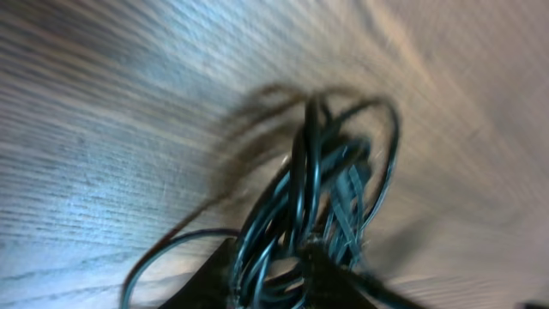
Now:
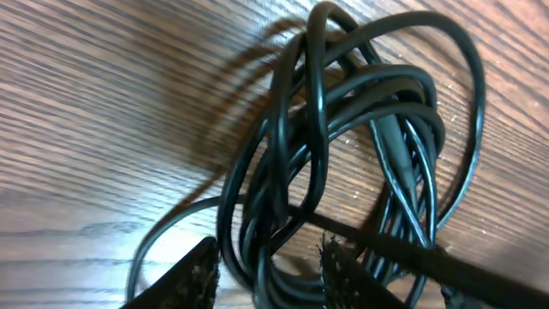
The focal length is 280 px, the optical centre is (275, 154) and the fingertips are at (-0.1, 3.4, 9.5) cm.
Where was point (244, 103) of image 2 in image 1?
[233, 149]
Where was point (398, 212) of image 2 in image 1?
[338, 224]
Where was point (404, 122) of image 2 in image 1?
[350, 170]
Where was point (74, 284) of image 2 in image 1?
out of view
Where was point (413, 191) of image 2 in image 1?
[348, 210]
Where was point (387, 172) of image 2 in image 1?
[333, 198]
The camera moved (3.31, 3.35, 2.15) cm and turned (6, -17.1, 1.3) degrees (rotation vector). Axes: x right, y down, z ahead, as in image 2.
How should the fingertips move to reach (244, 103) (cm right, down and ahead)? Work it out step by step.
In image 1: (233, 149)
Lens distortion: small
Without the rotation = (233, 149) rotated by (-6, 17.1, -1.3) degrees = (317, 179)
Shift in y = 179 − 103 = 76 px
Pixels from centre = 179 − 154 = 25 px
Depth = (focal length × move down − pixels from centre × move ahead) ÷ shift = (280 × 3.35 − 25 × 2.15) ÷ 76 = (938 − 53.75) ÷ 76 = 884.25 ÷ 76 = 11.6 cm
Right of the camera = (x − centre x) × depth ÷ focal length = (244 − 275) × 11.6 ÷ 280 = -1.3 cm
Down from the camera = (y − centre y) × depth ÷ focal length = (103 − 154) × 11.6 ÷ 280 = -2.1 cm
Offset = (right, down, depth) − fingertips = (-1.3, -2.1, 11.6) − (-0.1, 3.4, 9.5) = (-1.2, -5.5, 2.1) cm
If I closed now, would that point be between the fingertips? no
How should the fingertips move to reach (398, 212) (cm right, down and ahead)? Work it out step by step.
In image 1: (338, 224)
Lens distortion: small
Without the rotation = (338, 224) rotated by (-6, 17.1, -1.3) degrees = (442, 265)
Shift in y = 265 − 212 = 53 px
Pixels from centre = 265 − 154 = 111 px
Depth = (focal length × move down − pixels from centre × move ahead) ÷ shift = (280 × 3.35 − 111 × 2.15) ÷ 53 = (938 − 238.65) ÷ 53 = 699.35 ÷ 53 = 13.2 cm
Right of the camera = (x − centre x) × depth ÷ focal length = (398 − 275) × 13.2 ÷ 280 = 5.8 cm
Down from the camera = (y − centre y) × depth ÷ focal length = (212 − 154) × 13.2 ÷ 280 = 2.7 cm
Offset = (right, down, depth) − fingertips = (5.8, 2.7, 13.2) − (-0.1, 3.4, 9.5) = (5.9, -0.7, 3.7) cm
If I closed now, would that point be between the fingertips? no
